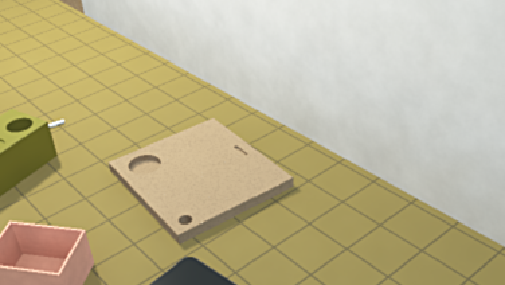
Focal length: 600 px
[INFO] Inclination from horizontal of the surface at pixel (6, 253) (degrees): 90 degrees
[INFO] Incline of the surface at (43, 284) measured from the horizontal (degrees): 90 degrees
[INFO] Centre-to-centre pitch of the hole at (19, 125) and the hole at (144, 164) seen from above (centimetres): 16 centimetres
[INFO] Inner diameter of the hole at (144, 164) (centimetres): 4 centimetres
